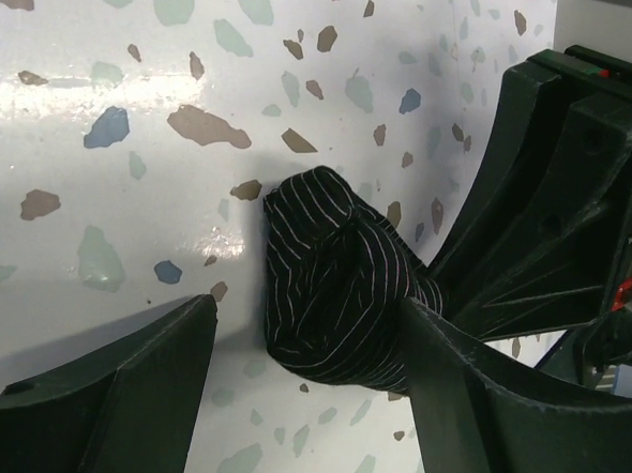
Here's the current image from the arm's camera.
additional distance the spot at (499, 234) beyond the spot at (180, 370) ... 6 cm
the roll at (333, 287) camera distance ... 16 cm
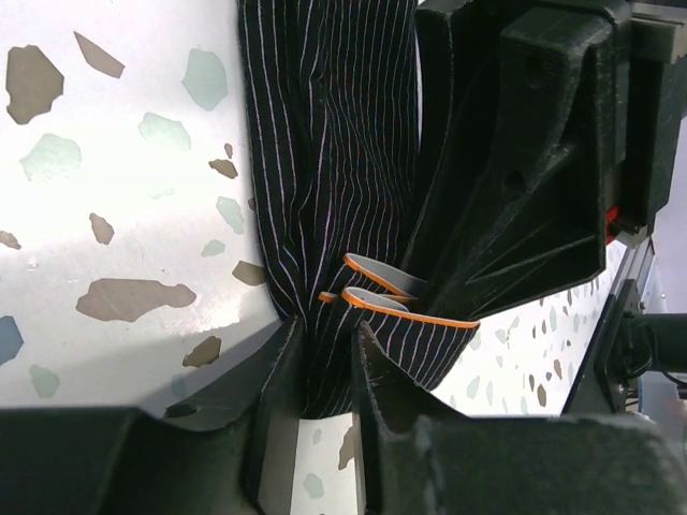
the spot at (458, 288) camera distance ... 15 cm
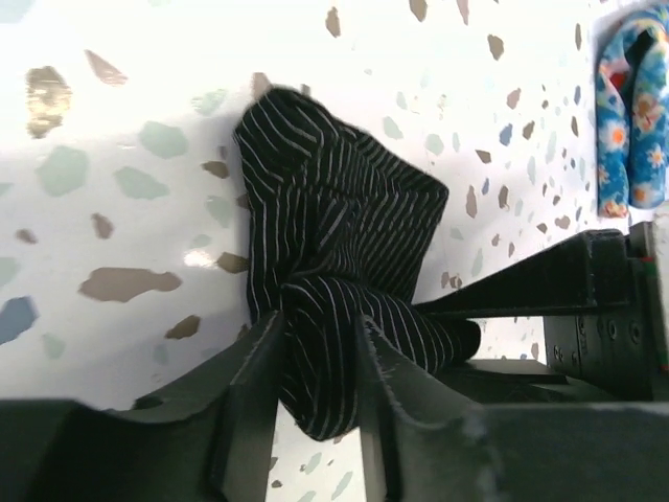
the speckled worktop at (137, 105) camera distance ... 13 cm
